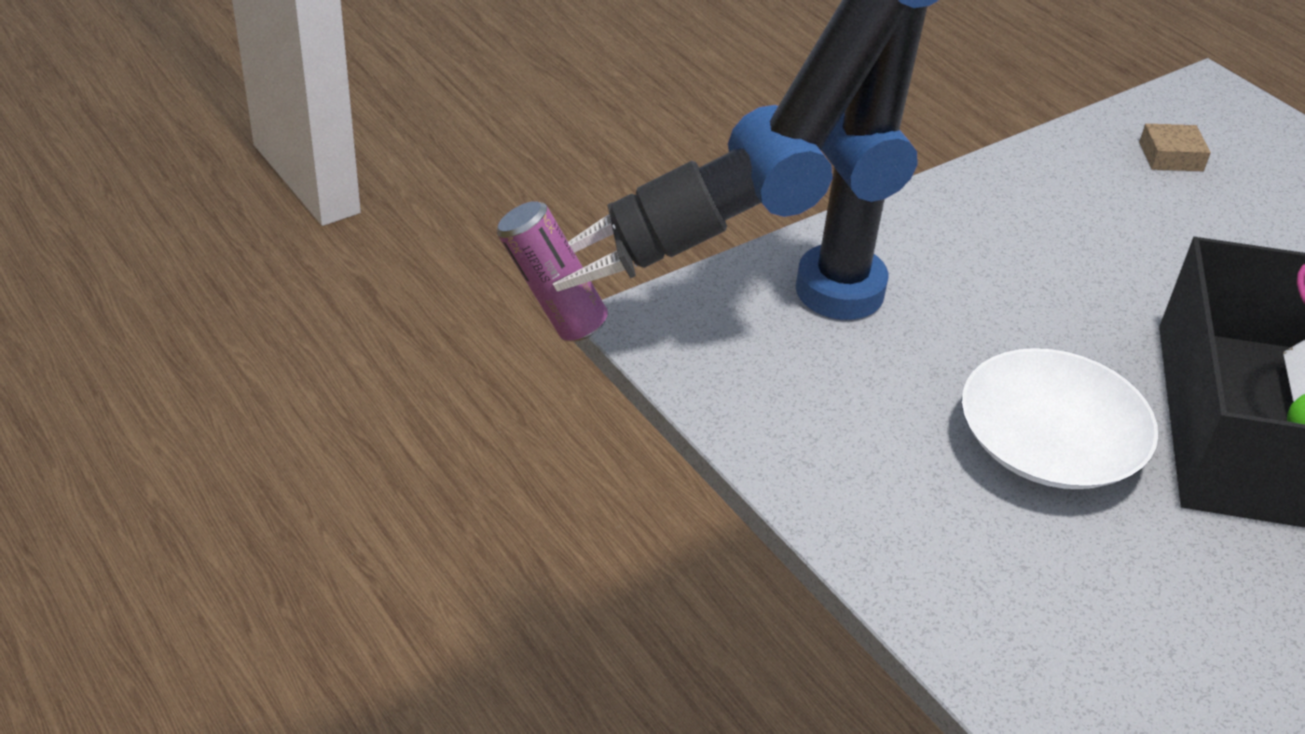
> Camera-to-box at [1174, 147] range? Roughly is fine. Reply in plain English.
It's roughly 1.8 metres from the lens.
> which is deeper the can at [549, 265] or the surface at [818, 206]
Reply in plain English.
That's the surface at [818, 206].
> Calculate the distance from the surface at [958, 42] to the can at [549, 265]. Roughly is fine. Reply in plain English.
They're about 2.7 metres apart.
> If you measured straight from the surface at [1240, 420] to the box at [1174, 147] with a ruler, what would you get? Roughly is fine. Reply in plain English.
It comes to 0.6 metres.
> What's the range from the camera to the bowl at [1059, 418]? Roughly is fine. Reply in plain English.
Estimated at 1.5 metres.
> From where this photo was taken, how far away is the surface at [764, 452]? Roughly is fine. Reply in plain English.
1.4 metres, roughly.
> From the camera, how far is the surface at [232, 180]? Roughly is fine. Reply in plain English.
Around 3.2 metres.
